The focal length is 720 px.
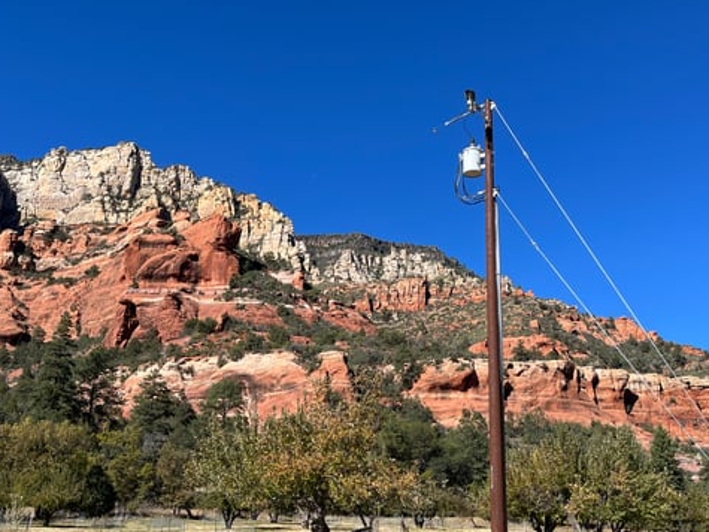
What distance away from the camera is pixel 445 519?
2960 inches

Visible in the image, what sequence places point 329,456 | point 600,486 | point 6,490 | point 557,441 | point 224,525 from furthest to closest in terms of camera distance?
point 224,525
point 6,490
point 557,441
point 600,486
point 329,456

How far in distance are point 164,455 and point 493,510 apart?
64042 millimetres

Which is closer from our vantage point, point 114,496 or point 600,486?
point 600,486

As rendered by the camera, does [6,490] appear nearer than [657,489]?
No

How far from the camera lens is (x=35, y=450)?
60.0 m

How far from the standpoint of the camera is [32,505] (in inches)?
1940

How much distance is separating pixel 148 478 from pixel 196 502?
5151 millimetres

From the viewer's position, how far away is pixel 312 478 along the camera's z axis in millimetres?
23038

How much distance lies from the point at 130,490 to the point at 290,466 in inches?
1833

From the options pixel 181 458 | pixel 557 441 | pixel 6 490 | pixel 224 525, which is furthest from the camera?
pixel 181 458

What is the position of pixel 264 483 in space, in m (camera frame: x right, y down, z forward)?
(-2.86, 7.02, 23.57)

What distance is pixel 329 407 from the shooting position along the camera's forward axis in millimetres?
25631

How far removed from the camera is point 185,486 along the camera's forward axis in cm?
6721

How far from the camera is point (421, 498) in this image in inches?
2170

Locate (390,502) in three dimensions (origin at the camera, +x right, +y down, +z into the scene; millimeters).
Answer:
(1386, 8964, 27311)

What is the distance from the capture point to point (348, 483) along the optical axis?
74.4 feet

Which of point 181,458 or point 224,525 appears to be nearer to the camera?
point 224,525

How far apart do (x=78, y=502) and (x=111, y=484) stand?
25.6 feet

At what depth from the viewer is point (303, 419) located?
24911 millimetres

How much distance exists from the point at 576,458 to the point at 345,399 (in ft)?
50.2

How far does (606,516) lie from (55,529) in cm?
3459

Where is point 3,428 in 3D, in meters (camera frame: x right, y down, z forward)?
(-30.06, 13.94, 64.34)
